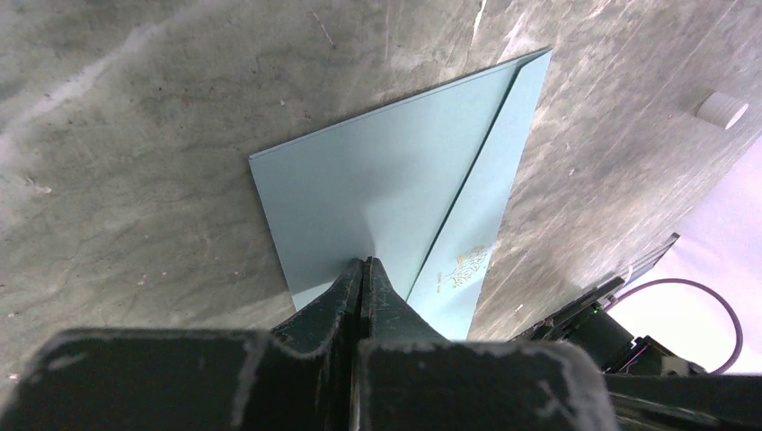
How far are the gripper fingertips from the small white cap?
(A) 28.8 centimeters
(B) 58.0 centimeters
(A)
How far in front of the end effector tip, along its axis, is the envelope?
1.0 centimeters
Need the left-right offset of the envelope wrt the fingertips.
right by 0.8 centimeters
